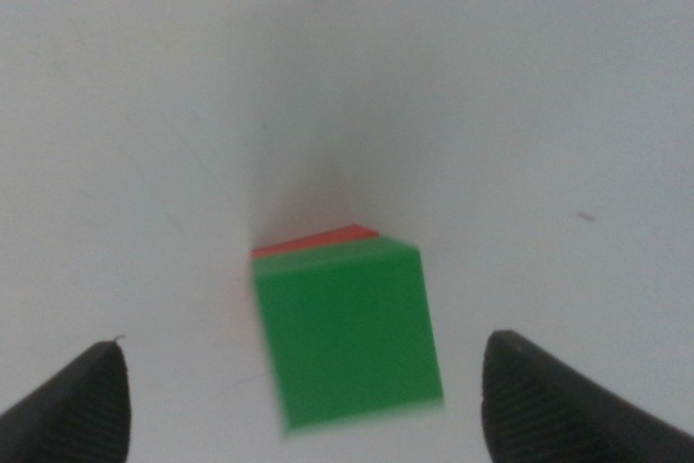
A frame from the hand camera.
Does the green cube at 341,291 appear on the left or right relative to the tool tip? Pretty sure it's right.
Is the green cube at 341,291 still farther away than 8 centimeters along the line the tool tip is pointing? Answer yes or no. no
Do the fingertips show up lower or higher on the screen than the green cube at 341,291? The fingertips are lower in the image.
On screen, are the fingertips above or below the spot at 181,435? In the picture, the fingertips are above the spot at 181,435.
